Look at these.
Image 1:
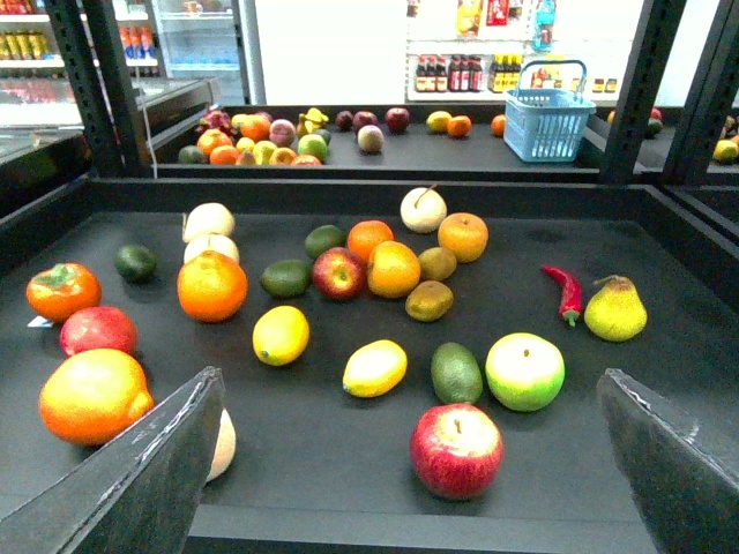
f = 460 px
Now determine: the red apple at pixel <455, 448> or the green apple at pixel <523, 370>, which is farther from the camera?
The green apple
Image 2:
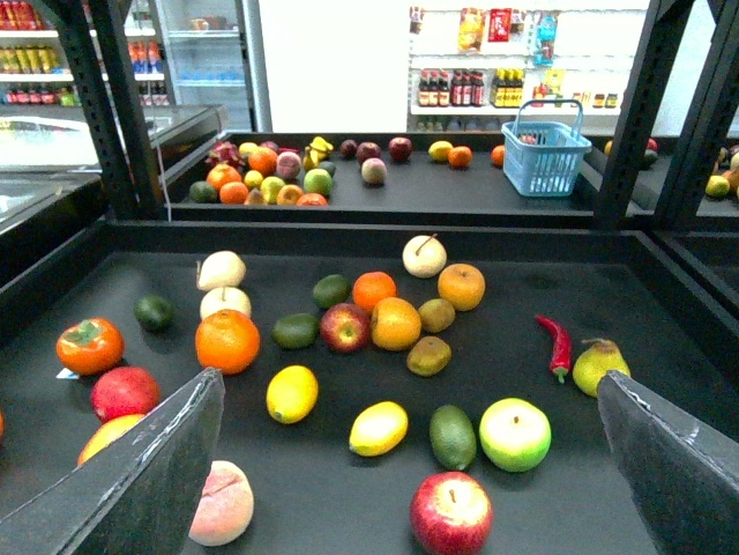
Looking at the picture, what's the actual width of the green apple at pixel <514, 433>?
8.6 cm
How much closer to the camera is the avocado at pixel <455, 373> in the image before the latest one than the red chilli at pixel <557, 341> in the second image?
21.4 cm
